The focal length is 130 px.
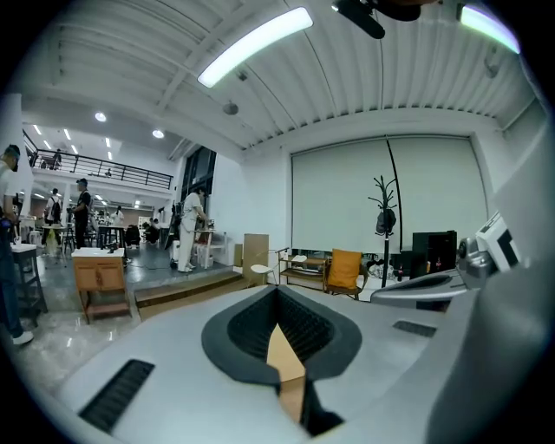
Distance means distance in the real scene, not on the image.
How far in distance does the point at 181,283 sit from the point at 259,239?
1545 millimetres

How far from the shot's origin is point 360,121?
1547 mm

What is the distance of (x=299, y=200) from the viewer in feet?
7.756

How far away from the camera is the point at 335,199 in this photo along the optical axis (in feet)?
6.635

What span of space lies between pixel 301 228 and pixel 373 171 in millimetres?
1532

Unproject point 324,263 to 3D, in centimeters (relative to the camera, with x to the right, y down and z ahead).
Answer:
(59.4, 51.1, 153.7)

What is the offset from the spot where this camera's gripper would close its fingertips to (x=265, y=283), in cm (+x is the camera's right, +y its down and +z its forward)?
(-21.7, 109.4, 221.7)

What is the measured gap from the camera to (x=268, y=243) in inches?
93.89

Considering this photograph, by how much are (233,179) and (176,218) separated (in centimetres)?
162.4

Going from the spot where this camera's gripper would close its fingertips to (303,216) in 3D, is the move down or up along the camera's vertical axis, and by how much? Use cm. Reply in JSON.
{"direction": "up", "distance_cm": 15.7}

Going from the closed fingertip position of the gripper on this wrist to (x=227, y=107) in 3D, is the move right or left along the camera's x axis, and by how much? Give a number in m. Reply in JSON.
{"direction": "left", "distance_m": 0.606}

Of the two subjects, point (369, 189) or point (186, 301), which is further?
point (369, 189)

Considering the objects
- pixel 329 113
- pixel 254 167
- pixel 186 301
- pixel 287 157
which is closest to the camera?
pixel 186 301

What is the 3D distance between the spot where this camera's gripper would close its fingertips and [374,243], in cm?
211.1

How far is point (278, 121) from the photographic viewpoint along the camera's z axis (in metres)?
1.971

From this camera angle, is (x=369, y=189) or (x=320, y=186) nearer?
(x=369, y=189)

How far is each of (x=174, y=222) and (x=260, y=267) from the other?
1709mm

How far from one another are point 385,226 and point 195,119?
3.269m

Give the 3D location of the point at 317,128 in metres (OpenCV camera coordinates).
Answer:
(0.696, -1.593, 1.906)

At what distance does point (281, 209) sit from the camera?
2.304 meters

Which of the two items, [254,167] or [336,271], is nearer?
[336,271]

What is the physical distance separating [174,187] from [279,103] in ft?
16.952

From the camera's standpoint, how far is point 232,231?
115.63 inches

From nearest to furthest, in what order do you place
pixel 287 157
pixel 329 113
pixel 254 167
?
pixel 329 113 < pixel 287 157 < pixel 254 167

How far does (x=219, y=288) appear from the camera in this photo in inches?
76.28

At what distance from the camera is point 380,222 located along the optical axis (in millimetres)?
1382

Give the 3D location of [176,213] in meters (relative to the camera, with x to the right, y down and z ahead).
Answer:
(-1.793, -0.150, 2.010)
